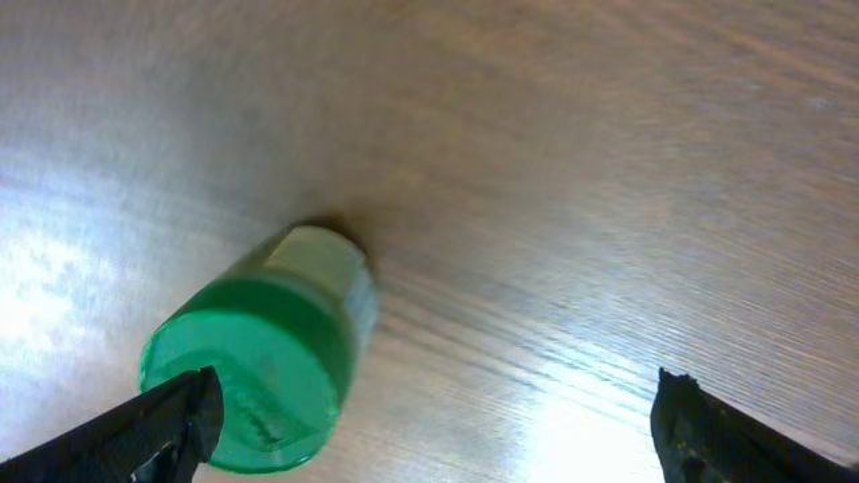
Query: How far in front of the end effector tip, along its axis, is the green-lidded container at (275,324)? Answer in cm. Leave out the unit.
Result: 3.8
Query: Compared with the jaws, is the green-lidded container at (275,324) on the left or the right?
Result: left
